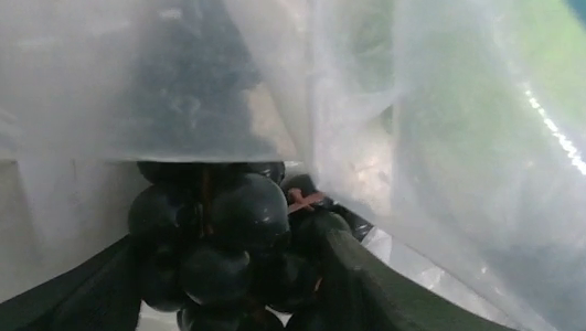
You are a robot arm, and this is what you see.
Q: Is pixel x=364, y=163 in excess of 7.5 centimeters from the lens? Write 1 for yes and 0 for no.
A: 1
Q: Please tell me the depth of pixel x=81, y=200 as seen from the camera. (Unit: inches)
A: Its depth is about 5 inches.
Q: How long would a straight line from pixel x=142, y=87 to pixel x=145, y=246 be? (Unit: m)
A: About 0.04 meters, straight-line.
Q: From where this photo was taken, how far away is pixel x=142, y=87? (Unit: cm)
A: It's about 13 centimeters away.
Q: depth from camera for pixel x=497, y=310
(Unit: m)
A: Around 0.21 meters.
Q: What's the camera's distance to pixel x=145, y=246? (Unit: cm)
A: Around 13 centimeters.
